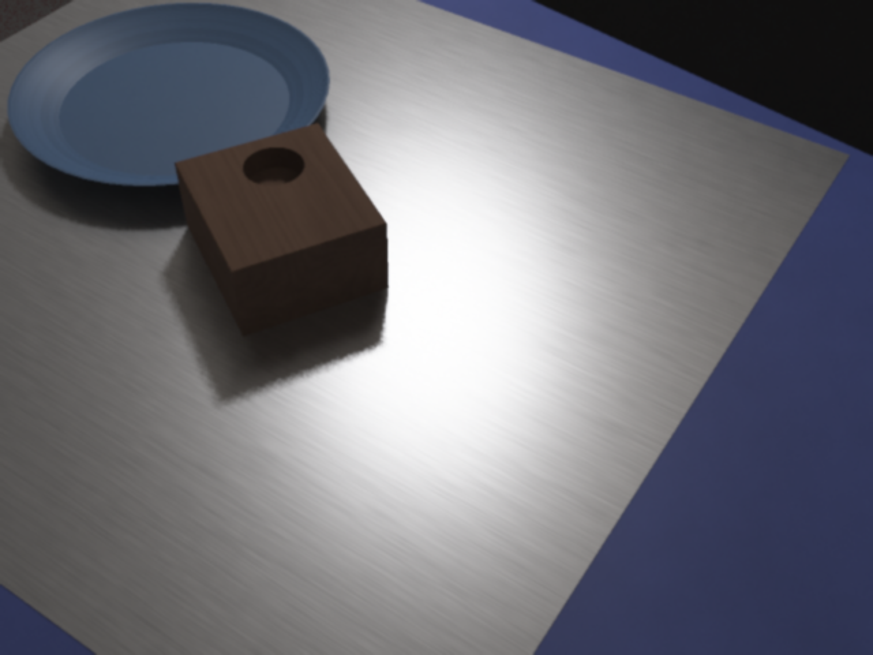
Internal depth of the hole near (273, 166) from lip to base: 1.2 cm
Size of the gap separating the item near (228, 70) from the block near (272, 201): 1.0 cm
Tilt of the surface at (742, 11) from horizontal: 90 deg
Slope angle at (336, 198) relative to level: 0 deg
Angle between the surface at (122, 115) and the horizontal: 0 deg
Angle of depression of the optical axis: 47 deg
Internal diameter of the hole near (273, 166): 2.9 cm
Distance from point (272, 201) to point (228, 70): 16.7 cm
